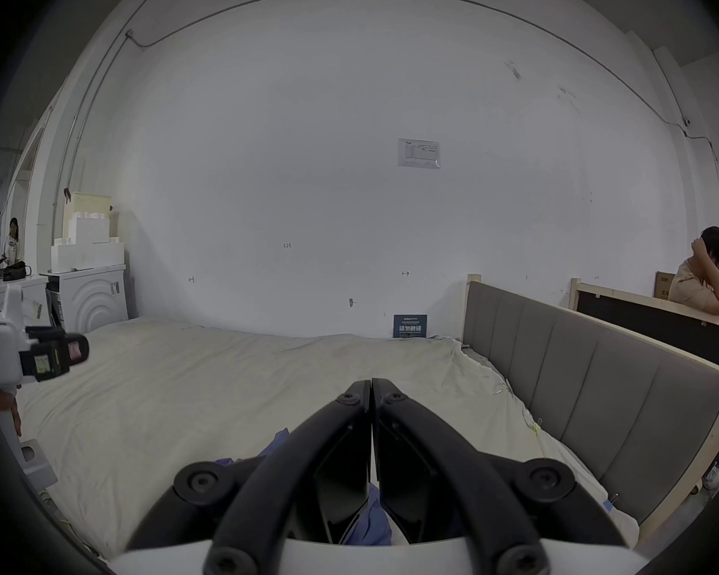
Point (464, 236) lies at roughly 117 cm from the camera.
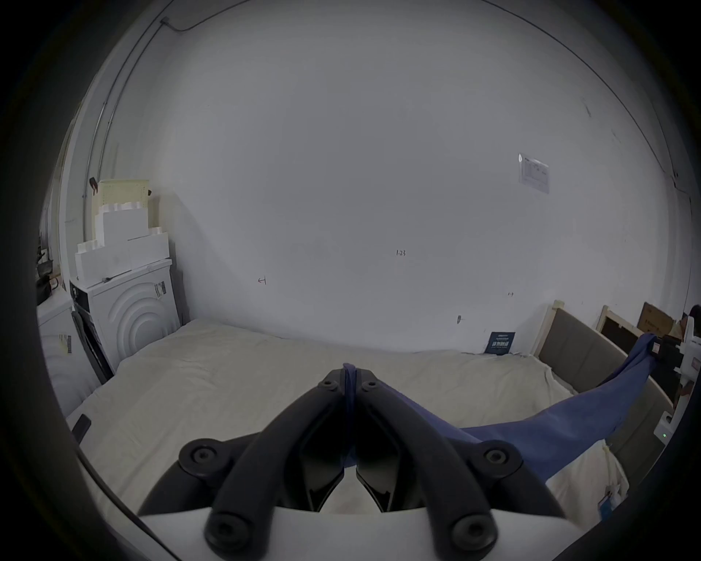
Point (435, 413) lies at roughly 56 cm from the camera.
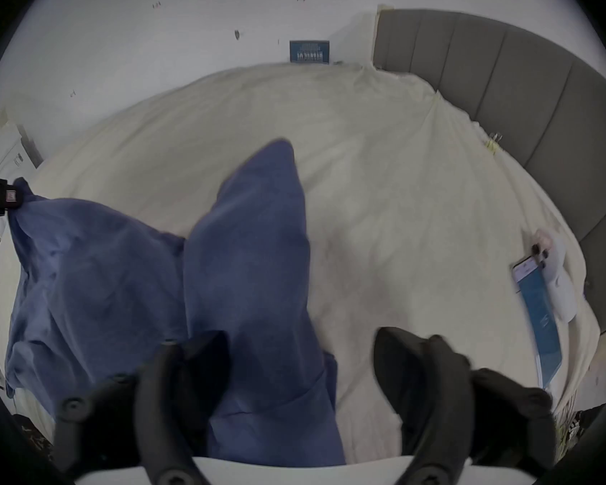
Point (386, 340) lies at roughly 12 cm from the camera.
